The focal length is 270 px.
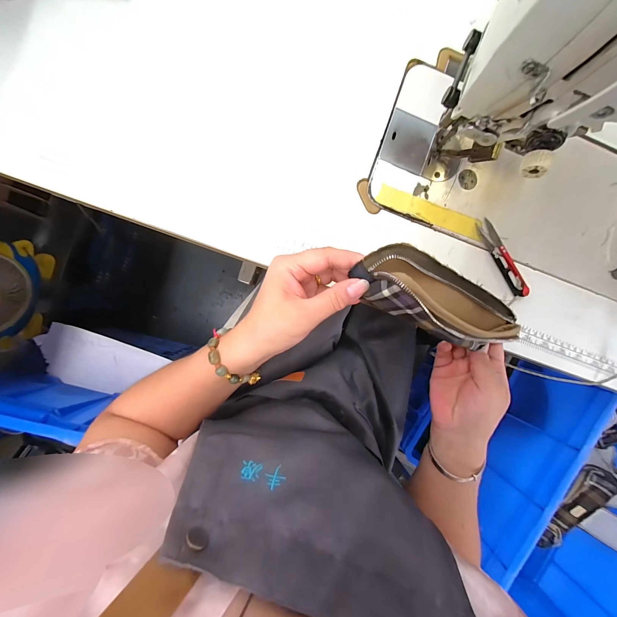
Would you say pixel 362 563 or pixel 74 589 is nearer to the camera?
pixel 74 589

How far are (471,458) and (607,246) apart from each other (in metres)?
0.33

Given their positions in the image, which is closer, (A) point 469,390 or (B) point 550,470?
(A) point 469,390

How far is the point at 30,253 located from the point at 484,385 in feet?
3.20

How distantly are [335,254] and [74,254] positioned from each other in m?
0.85

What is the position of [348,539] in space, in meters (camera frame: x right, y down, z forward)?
(0.030, 0.175, 0.204)

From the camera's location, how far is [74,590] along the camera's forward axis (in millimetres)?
144

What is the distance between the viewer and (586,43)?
15.3cm

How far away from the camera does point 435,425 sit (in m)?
0.31

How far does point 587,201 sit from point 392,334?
31.0cm

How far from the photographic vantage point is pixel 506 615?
20.1 centimetres

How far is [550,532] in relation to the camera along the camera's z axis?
530mm

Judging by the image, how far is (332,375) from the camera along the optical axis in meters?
0.40

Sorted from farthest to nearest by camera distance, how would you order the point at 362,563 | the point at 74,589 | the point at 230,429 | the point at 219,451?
1. the point at 230,429
2. the point at 219,451
3. the point at 362,563
4. the point at 74,589

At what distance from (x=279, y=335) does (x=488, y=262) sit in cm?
28.4

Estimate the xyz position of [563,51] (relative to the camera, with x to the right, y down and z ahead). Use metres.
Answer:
(0.152, -0.153, 0.160)

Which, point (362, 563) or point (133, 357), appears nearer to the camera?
point (362, 563)

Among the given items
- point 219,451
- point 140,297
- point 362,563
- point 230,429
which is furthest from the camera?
point 140,297

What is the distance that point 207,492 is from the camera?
0.663 feet

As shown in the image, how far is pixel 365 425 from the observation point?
0.41 metres

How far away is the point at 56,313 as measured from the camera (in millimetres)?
743

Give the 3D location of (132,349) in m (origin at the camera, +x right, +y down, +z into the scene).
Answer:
(-0.423, 0.100, 0.644)

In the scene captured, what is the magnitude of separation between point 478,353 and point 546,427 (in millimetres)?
366
